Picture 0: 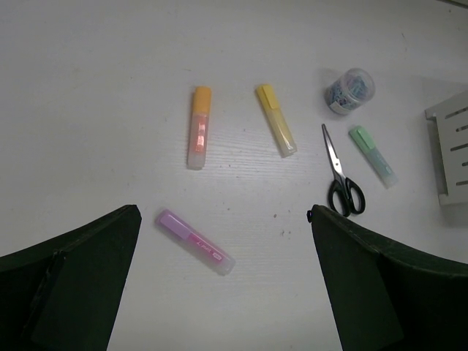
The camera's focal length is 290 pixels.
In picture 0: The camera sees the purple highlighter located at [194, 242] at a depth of 36.6 centimeters.
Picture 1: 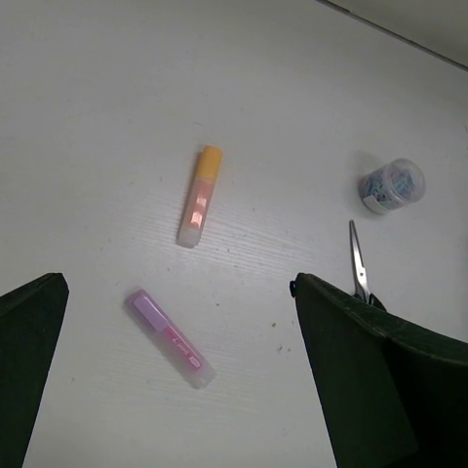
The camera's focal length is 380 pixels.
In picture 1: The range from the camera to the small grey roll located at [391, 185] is 46.3 centimeters.
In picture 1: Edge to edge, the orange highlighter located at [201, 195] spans 2.6 centimeters.
